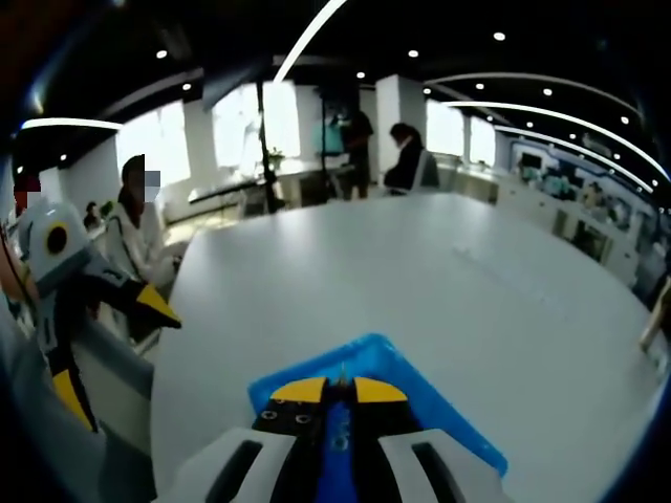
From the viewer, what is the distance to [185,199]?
3325mm

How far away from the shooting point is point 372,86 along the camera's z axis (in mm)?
3310

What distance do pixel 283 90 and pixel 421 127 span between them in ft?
8.373

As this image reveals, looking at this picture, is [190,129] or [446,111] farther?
[446,111]

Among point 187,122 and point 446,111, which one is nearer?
point 187,122

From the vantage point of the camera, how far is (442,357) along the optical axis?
0.221m

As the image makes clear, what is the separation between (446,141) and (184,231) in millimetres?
5457

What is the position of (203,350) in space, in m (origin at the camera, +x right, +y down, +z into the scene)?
(-0.171, 0.106, 0.233)

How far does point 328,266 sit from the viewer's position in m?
0.402

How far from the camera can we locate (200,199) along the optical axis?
61.8 cm

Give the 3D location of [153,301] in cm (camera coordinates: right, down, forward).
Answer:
(-15.6, 2.9, 13.9)

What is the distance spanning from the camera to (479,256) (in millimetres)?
423

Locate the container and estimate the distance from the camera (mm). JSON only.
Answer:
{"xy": [430, 409], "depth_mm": 137}

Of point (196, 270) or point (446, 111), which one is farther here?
point (446, 111)

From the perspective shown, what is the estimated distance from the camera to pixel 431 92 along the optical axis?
10.586ft

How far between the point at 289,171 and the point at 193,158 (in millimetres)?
2570

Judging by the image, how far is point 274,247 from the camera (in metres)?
0.481

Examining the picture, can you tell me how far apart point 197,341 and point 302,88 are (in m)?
4.482
